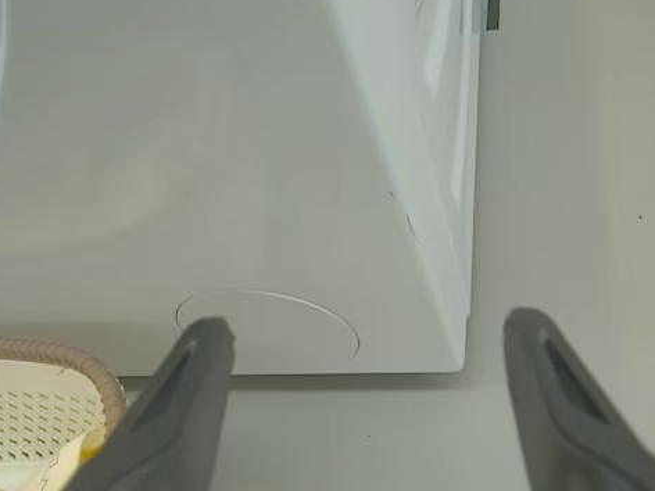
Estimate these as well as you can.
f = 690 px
<question>Could you estimate how far the washing machine at (204, 93) is from the camera? Roughly is fine.</question>
<answer>about 240 mm</answer>
<question>is the spot at (641, 221) behind the spot at (89, 210) depth-wise
Return a boolean.</question>
<answer>true</answer>
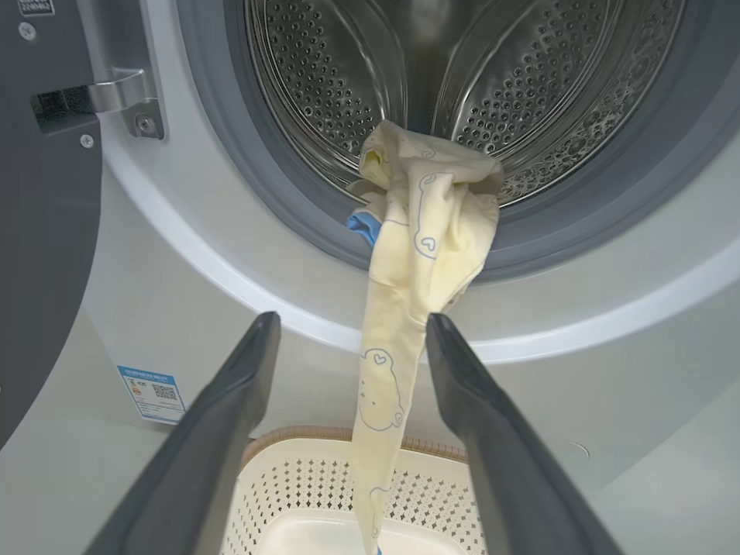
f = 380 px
<question>Could you estimate how far the spot at (707, 484) is from the camera? Roughly is fine.</question>
<answer>about 510 mm</answer>
<question>is the spot at (510, 295) behind the spot at (501, 43) depth-wise
Return a boolean.</question>
<answer>false</answer>
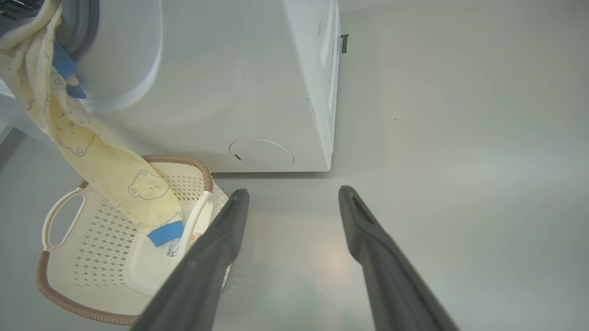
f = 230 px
<question>Could you estimate how far the grey floor at (460, 138) is from the camera? Roughly is fine.</question>
<answer>about 376 mm</answer>
<question>is the basket at (101, 262) behind the white washing machine at (239, 83) depth-wise
Return a boolean.</question>
<answer>true</answer>
